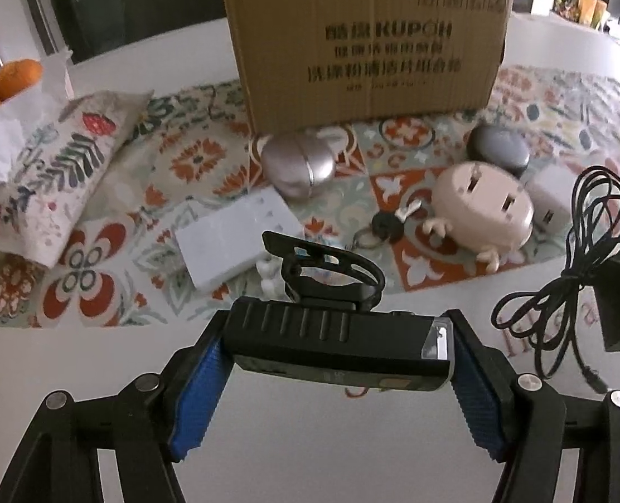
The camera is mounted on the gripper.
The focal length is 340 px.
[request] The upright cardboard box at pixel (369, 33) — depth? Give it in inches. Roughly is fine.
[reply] About 8 inches from the camera.
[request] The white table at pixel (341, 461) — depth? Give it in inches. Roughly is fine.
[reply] About 6 inches from the camera.
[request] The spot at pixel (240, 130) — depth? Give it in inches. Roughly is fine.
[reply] About 12 inches from the camera.
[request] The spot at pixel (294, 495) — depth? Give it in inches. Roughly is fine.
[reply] About 5 inches from the camera.
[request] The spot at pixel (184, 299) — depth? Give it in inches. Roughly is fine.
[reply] About 8 inches from the camera.
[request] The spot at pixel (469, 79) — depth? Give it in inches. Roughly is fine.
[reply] About 10 inches from the camera.
